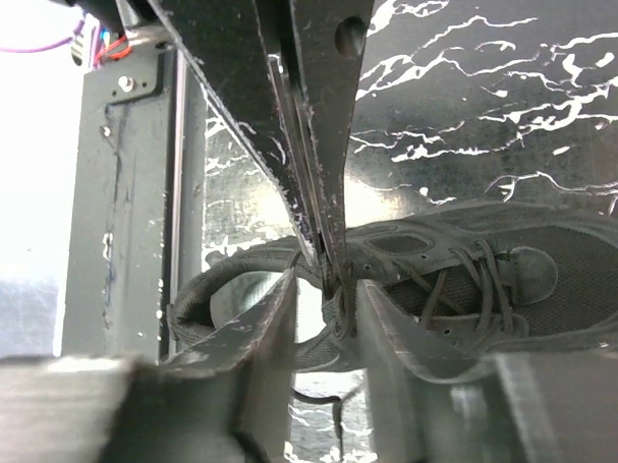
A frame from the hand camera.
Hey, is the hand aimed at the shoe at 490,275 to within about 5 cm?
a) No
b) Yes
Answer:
a
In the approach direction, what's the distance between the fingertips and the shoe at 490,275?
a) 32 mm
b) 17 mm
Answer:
a
